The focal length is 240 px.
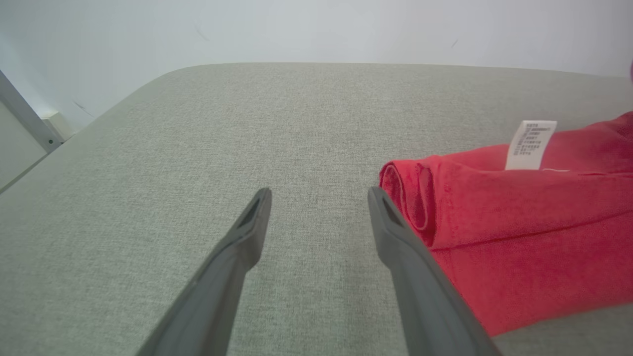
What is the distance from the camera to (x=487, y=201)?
0.147m

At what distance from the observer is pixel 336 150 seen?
214mm

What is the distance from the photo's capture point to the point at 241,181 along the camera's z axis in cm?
19.4

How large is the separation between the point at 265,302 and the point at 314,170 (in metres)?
0.105

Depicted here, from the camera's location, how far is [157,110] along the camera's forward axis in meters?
0.292

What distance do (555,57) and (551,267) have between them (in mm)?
683

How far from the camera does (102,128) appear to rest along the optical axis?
278 millimetres

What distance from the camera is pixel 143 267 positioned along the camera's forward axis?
15.3 cm

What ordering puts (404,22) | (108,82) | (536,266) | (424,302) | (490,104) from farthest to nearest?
(108,82)
(404,22)
(490,104)
(536,266)
(424,302)

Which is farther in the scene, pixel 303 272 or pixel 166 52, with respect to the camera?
pixel 166 52

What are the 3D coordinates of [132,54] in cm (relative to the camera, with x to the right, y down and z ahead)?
(-47.3, -34.6, 58.9)

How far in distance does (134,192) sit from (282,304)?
0.155 m

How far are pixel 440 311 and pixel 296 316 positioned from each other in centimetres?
9.3

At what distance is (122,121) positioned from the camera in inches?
11.17

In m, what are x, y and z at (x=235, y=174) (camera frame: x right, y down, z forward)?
(-0.069, -0.012, 0.199)

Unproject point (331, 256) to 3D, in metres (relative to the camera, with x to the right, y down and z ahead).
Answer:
(0.008, 0.043, 0.153)

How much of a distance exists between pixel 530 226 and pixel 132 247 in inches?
10.08

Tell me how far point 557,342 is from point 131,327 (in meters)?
0.234

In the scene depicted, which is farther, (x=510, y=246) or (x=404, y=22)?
(x=404, y=22)

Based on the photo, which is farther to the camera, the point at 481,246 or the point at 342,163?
the point at 342,163

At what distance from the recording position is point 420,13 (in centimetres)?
50.7

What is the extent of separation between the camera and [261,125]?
246 mm

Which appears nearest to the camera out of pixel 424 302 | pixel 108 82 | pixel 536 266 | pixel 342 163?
pixel 424 302
